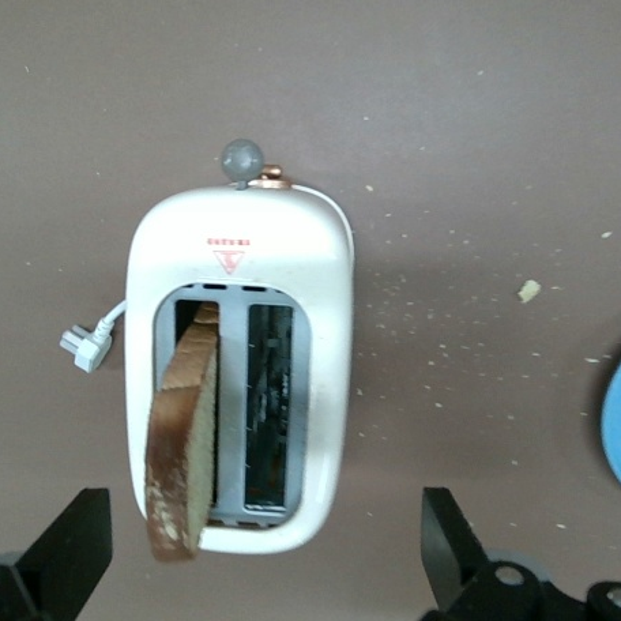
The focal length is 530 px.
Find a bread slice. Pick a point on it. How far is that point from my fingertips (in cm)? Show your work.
Where the fingertips would meet: pixel (268, 499), depth ≈ 16.4 cm
Bread slice: pixel (180, 447), depth ≈ 23.5 cm
Forward = object depth − fingertip depth = 23.5 − 16.4 = 7.1 cm
Right of the fingertips ≈ -4.3 cm
Down from the fingertips ≈ 0.3 cm
Straight-line distance = √(forward² + right² + down²) = √(7.1² + (-4.3)² + 0.3²) = 8.3 cm
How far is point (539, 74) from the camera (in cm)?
40.4
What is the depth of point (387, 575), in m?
0.504
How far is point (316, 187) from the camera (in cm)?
43.2
